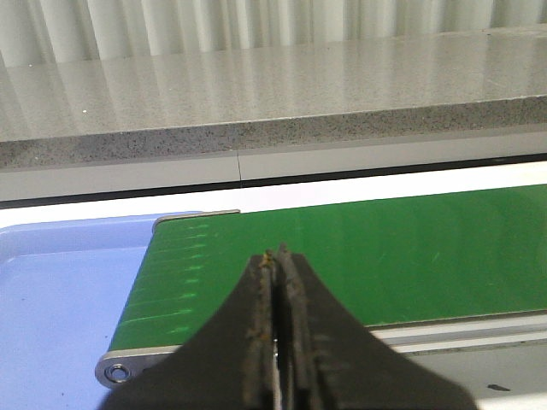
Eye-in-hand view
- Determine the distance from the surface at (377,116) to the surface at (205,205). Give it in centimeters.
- Roughly 25.0 cm.
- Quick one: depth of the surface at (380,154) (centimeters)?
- That's 57.5 cm.
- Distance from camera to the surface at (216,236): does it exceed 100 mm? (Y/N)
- Y.
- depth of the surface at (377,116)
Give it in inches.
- It's about 21.2 in away.
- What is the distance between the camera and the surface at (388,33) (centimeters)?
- Estimated at 105.5 cm.
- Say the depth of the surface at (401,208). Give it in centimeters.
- It's roughly 36.4 cm from the lens.
